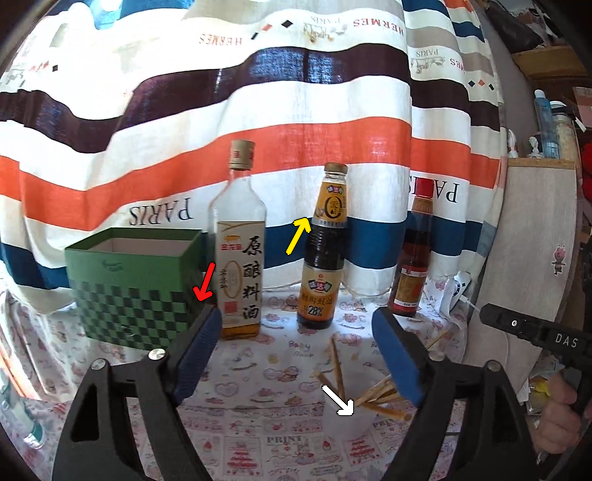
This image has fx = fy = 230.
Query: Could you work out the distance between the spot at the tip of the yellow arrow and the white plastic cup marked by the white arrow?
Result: 27.6 cm
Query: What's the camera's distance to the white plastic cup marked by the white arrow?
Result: 22.7 cm
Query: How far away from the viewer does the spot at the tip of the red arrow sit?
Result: 30.0 cm
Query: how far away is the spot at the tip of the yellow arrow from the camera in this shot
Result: 33.3 cm
